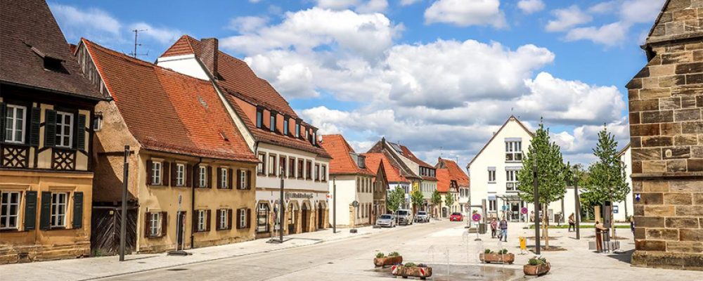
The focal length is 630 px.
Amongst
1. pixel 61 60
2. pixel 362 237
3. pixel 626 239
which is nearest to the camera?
pixel 61 60

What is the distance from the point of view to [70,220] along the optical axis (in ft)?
90.1

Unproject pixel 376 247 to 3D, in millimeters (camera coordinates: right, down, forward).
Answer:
(1444, 6202, 36656)

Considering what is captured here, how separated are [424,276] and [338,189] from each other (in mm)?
41688

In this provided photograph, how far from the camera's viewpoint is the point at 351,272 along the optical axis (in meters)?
23.3

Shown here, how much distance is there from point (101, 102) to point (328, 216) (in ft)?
98.2

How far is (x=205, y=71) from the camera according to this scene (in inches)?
1753

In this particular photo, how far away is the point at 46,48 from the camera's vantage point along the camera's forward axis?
28.6m

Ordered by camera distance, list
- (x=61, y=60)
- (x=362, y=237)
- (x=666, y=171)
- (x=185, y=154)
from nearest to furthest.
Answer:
1. (x=666, y=171)
2. (x=61, y=60)
3. (x=185, y=154)
4. (x=362, y=237)

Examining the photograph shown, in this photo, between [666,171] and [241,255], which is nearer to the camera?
[666,171]

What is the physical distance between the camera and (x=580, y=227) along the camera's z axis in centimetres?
5538

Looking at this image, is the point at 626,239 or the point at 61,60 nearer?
the point at 61,60

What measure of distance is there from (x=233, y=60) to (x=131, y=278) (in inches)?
1244

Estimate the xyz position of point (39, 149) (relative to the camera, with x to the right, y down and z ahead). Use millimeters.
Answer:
(-12946, 364, 26250)

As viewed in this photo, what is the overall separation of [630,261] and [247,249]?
19384 millimetres

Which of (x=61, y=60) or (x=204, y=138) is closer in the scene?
(x=61, y=60)

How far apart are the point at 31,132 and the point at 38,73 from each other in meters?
2.65

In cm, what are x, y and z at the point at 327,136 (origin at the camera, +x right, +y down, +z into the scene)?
(-259, -41, 6775)

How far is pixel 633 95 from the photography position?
957 inches

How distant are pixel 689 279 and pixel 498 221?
1248 inches

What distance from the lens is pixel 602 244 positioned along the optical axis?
3275cm

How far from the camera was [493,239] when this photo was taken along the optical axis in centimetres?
4303

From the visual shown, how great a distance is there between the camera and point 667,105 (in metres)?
23.8
